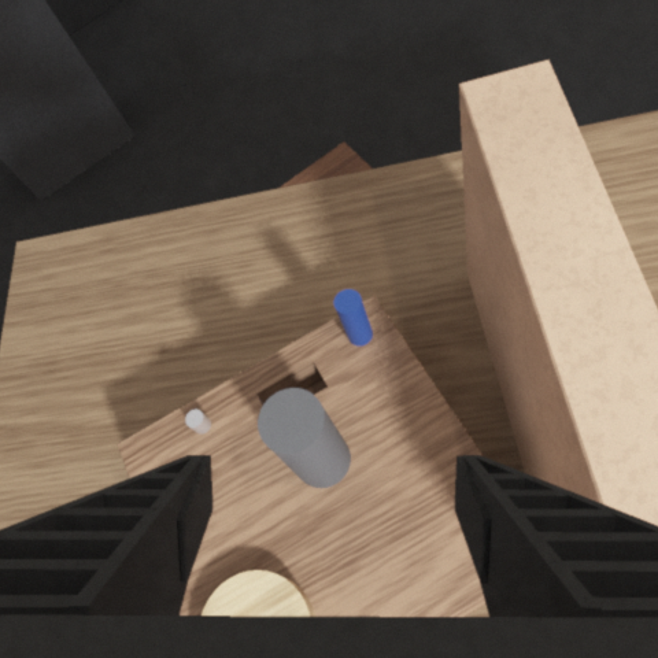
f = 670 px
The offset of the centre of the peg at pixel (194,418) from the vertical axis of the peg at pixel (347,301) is 10.1 cm.
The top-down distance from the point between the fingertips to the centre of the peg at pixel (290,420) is 7.4 cm.
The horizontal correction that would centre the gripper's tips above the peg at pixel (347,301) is 13.1 cm.
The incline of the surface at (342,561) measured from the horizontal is 0 degrees.
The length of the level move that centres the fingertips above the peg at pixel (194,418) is 13.9 cm.
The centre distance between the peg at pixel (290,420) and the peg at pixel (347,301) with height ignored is 7.3 cm.
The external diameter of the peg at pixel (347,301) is 1.4 cm.
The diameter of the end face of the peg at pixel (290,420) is 3.0 cm.
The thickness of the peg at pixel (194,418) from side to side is 1.0 cm.
